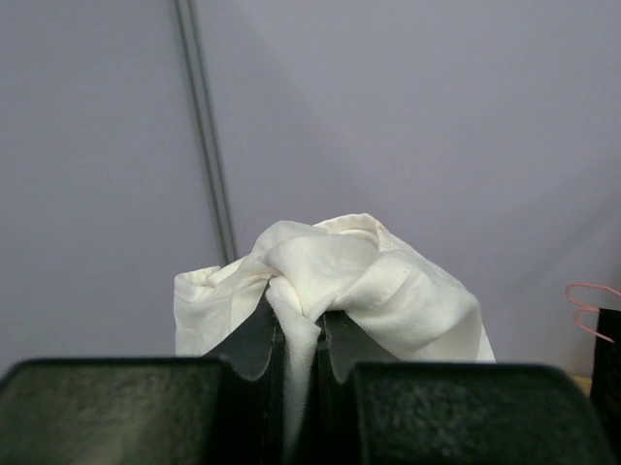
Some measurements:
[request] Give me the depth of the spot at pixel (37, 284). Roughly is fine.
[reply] approx. 32 in
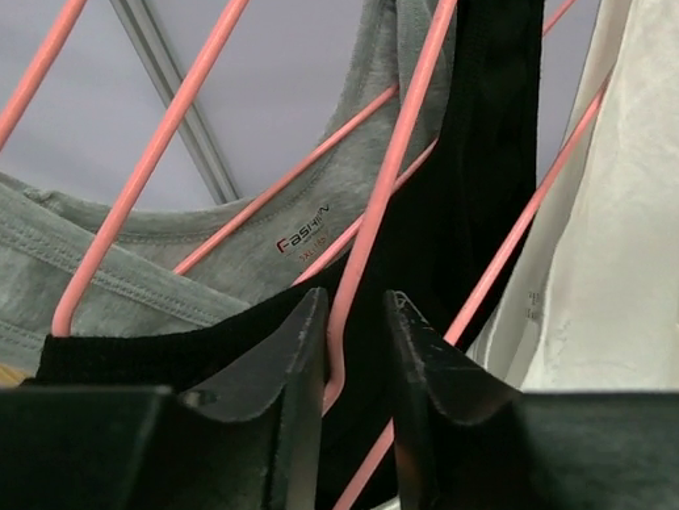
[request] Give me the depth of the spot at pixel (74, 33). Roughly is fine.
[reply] approx. 20 in
